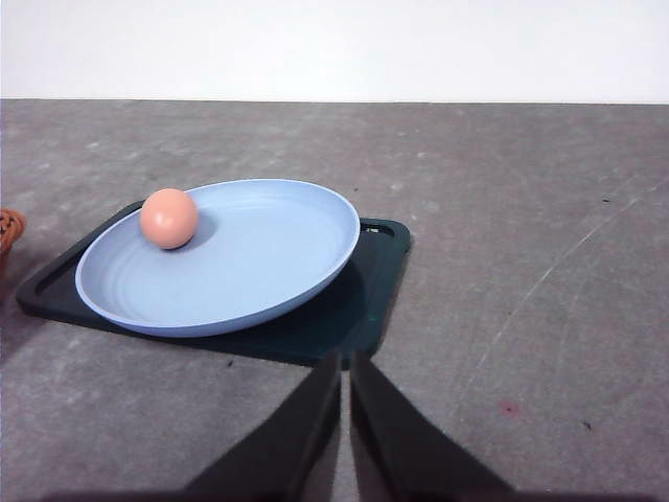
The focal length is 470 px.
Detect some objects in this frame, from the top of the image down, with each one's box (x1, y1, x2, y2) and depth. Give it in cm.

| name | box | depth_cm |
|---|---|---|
| light blue oval plate | [75, 180, 360, 337] | 36.9 |
| orange ball | [140, 188, 199, 249] | 36.0 |
| black tray | [17, 201, 410, 368] | 30.6 |

